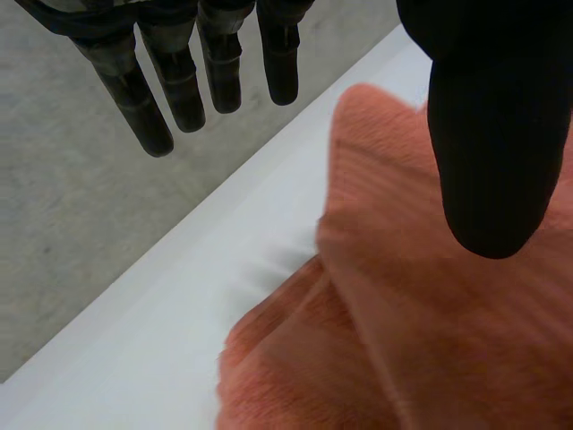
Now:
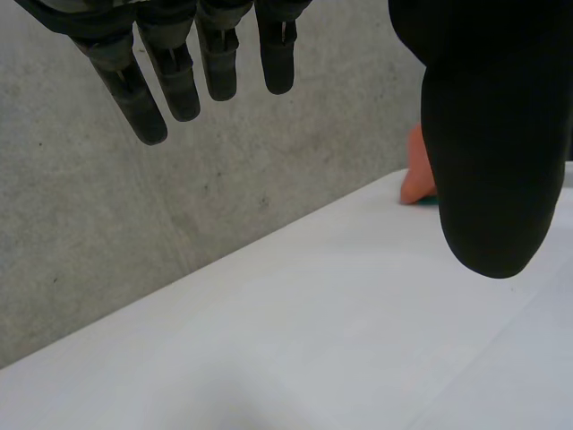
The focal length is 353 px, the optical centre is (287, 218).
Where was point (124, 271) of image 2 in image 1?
[123, 220]
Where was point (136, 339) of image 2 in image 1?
[152, 283]
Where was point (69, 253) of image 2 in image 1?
[50, 216]
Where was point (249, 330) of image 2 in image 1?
[277, 221]
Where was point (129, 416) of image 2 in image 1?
[151, 363]
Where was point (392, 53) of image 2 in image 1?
out of view
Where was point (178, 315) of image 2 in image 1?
[193, 243]
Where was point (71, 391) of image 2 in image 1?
[90, 358]
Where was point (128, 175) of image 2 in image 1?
[82, 104]
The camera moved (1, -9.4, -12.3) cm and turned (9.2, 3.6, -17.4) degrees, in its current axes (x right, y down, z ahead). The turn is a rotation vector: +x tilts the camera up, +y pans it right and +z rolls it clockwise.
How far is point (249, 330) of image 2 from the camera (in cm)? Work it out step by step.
Same point in image 1: (277, 221)
Lens distortion: small
With the camera's turn undone = (277, 221) rotated by (-9.2, -3.6, 17.4) degrees = (246, 271)
Disparity in y = 271 - 330 = -59 px
Pixels from centre = 271 - 218 = 53 px
Depth = (focal length * move down - pixels from centre * move ahead) / disparity = (353 * (-9.4) - 53 * (-12.3)) / (-59) = (-3318.2 - (-651.9)) / (-59) = -2666.3 / (-59) = 45.2 cm
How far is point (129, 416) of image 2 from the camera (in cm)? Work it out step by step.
Same point in image 1: (151, 363)
Lens distortion: small
With the camera's turn undone = (151, 363) rotated by (-9.2, -3.6, 17.4) degrees = (63, 382)
Disparity in x = 63 - 129 = -66 px
Pixels from centre = 63 - 287 = -224 px
Depth = (focal length * move right - pixels from centre * move ahead) / disparity = (353 * 1 - (-224) * (-12.3)) / (-66) = (353 - 2755.2) / (-66) = -2402.2 / (-66) = 36.4 cm
